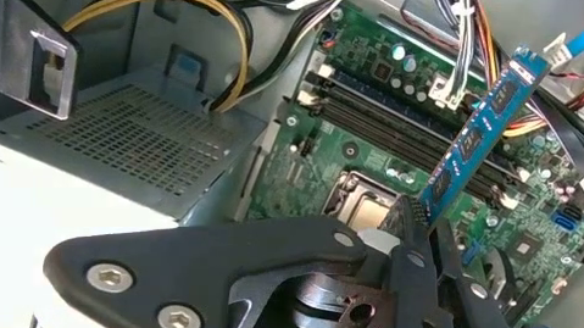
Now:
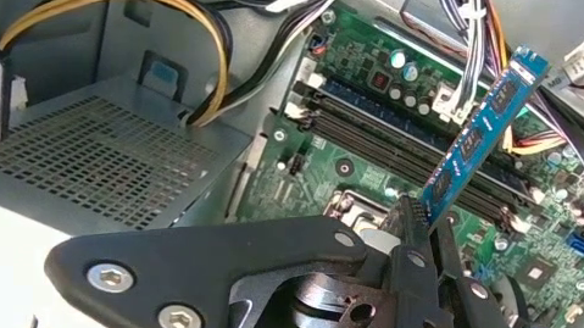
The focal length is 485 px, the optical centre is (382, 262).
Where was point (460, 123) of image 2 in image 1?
[454, 109]
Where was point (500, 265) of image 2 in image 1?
[491, 240]
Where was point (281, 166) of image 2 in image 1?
[293, 149]
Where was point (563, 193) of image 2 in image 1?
[547, 173]
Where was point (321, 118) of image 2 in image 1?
[329, 105]
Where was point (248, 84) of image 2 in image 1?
[263, 75]
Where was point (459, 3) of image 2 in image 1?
[451, 1]
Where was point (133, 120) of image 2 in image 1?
[163, 105]
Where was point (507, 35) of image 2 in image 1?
[494, 30]
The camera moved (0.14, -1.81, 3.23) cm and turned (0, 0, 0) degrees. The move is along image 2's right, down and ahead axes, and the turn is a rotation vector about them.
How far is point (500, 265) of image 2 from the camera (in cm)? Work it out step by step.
Same point in image 1: (491, 240)
Lens distortion: small
Without the rotation = (491, 240) rotated by (0, 0, 0) degrees = (491, 240)
Parallax in y = 240 - 265 = -25 px
Pixels from centre = 240 - 262 = -22 px
Depth = (focal length × move down - pixels from centre × move ahead) / parallax = (485 × (-1.81) - (-22) × 3.23) / (-25) = (-877.85 - (-71.06)) / (-25) = -806.79 / (-25) = 32.3 cm
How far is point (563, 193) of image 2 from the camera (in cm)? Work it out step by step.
Same point in image 1: (547, 173)
Lens distortion: small
Without the rotation = (547, 173) rotated by (0, 0, 0) degrees = (547, 173)
Parallax in y = 173 - 193 = -20 px
Pixels from centre = 173 - 262 = -89 px
Depth = (focal length × move down - pixels from centre × move ahead) / parallax = (485 × (-1.81) - (-89) × 3.23) / (-20) = (-877.85 - (-287.47)) / (-20) = -590.38 / (-20) = 29.5 cm
